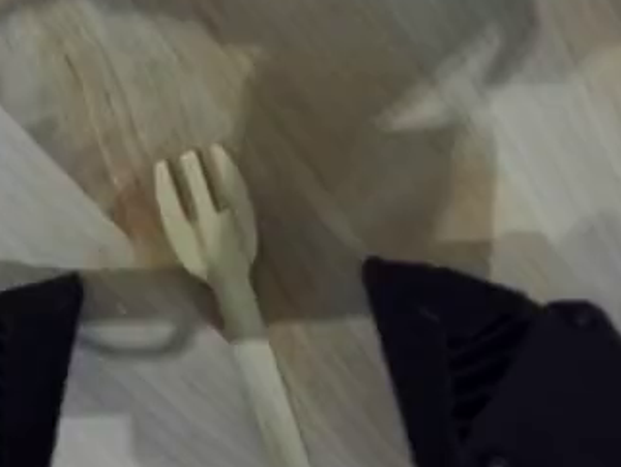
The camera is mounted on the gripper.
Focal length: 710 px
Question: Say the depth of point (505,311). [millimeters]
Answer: 165 mm

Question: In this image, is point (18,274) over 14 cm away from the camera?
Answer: yes

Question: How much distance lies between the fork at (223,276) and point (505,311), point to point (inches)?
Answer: 3.1 in

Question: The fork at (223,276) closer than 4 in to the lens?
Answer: no

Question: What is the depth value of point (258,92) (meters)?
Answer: 0.188 m

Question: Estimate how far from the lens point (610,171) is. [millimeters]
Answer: 208 mm

